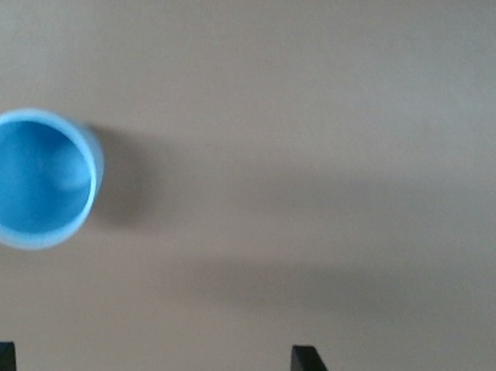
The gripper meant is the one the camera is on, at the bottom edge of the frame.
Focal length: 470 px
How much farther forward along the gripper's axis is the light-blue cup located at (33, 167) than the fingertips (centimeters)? 20.6 centimeters
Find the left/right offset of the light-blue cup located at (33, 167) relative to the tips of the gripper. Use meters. 0.107 meters to the left
